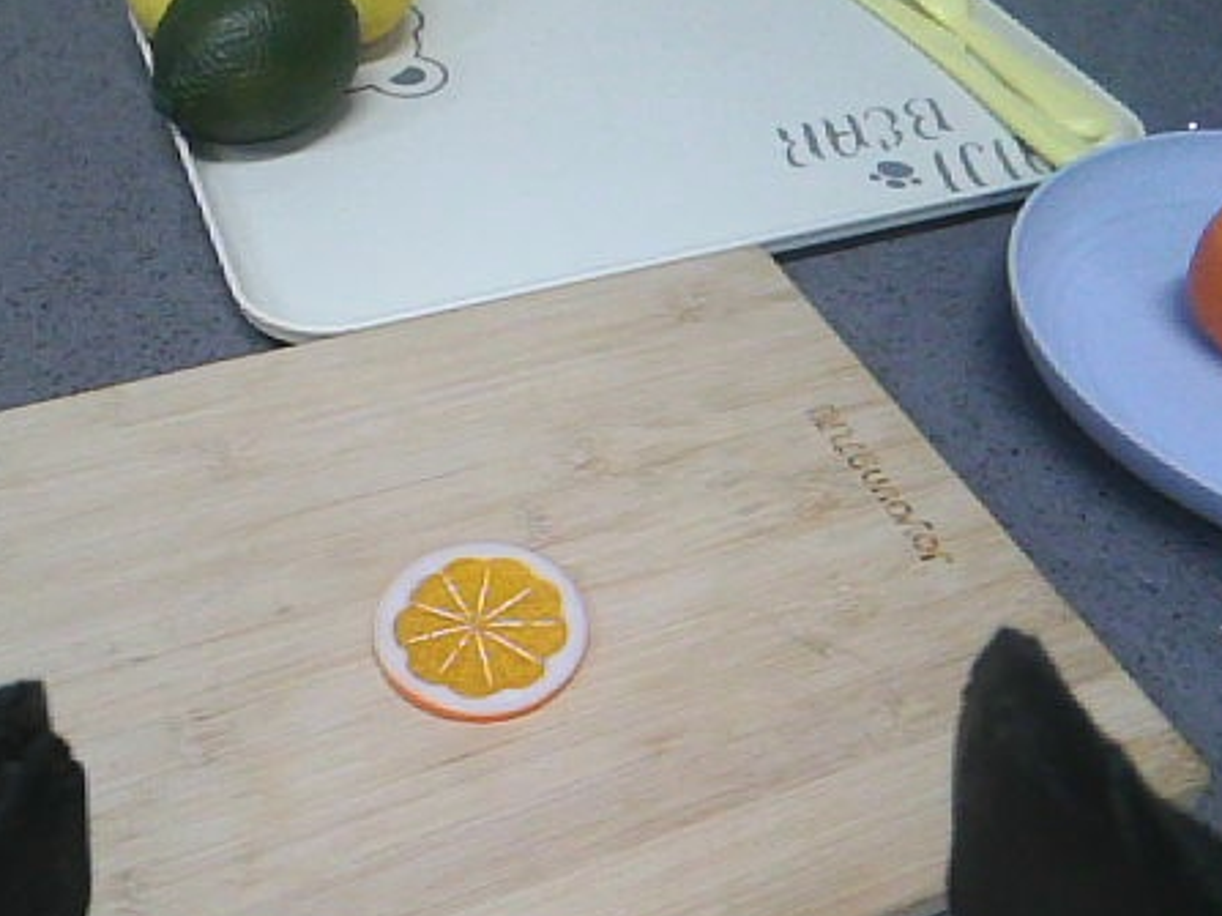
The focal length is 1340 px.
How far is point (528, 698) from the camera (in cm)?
34.0
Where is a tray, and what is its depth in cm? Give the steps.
Pixel: (602, 94)
Edges: (191, 175), (900, 40)
Size in pixels = sqrt((900 - 191)^2 + (175 - 40)^2) = 722 px
Actual size: about 32.3 cm
Depth = focal length * actual size / size in pixels = 1340 * 32.3 / 722 = 59.9 cm
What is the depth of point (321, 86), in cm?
51.6
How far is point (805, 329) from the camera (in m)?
0.452
